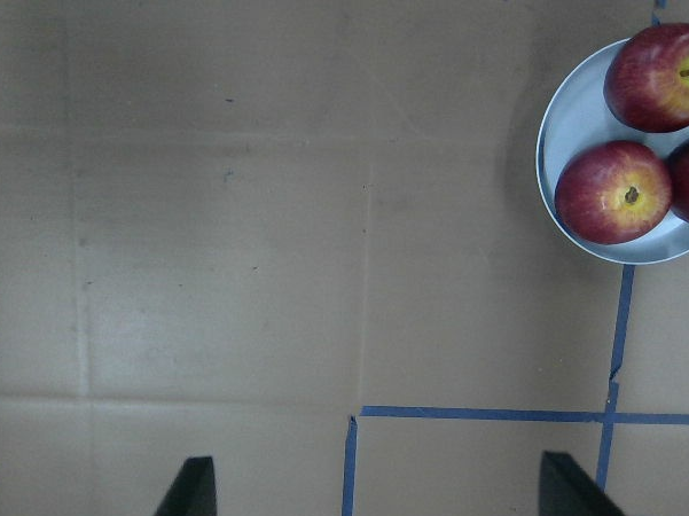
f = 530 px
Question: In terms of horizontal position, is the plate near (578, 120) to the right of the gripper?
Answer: yes

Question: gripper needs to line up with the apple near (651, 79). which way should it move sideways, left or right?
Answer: right

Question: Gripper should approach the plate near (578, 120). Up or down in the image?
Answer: up

